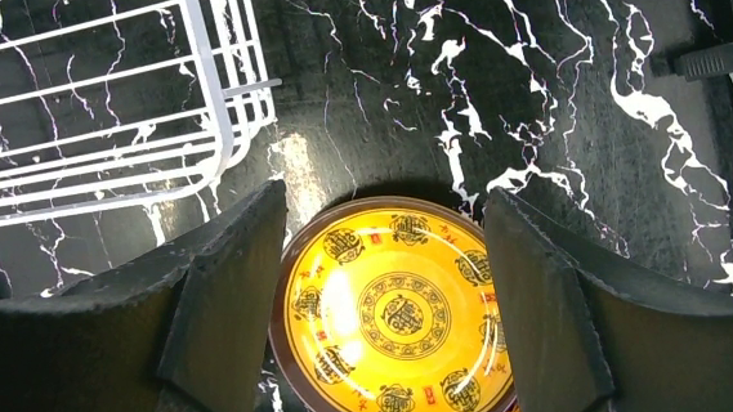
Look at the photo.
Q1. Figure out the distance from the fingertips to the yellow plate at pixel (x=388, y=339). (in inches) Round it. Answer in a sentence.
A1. Measured at the fingertips, my distance to the yellow plate at pixel (x=388, y=339) is 7 inches.

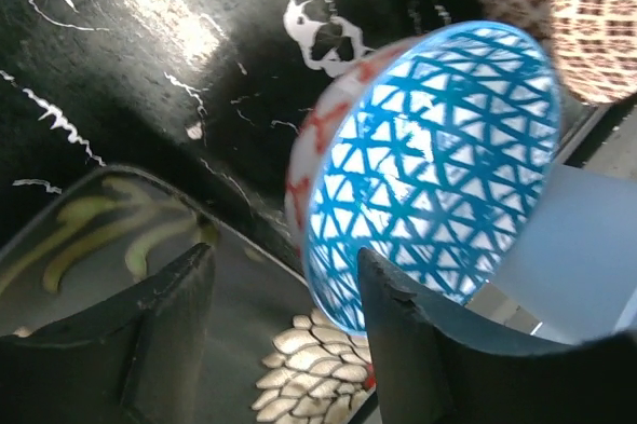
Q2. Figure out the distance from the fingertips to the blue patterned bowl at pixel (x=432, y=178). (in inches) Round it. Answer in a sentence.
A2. Measured at the fingertips, my distance to the blue patterned bowl at pixel (x=432, y=178) is 3 inches.

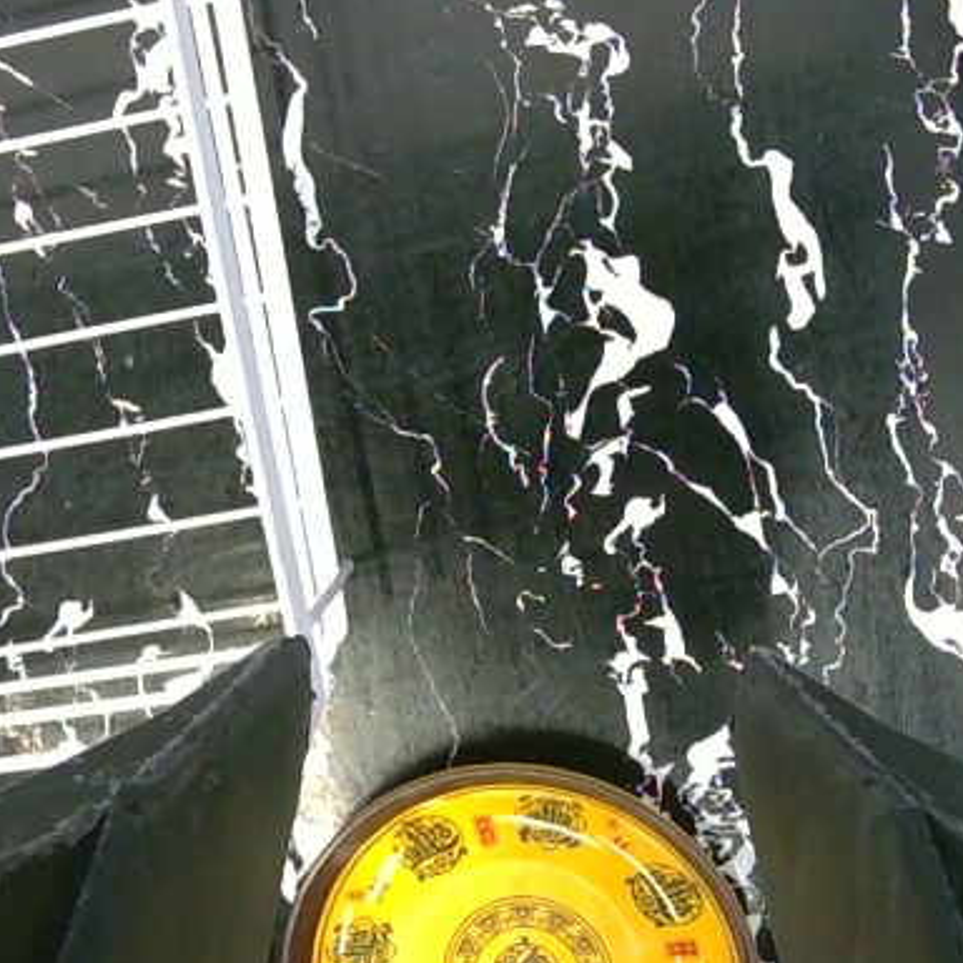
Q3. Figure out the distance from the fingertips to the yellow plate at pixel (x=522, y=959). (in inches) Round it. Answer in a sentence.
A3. Measured at the fingertips, my distance to the yellow plate at pixel (x=522, y=959) is 8 inches.

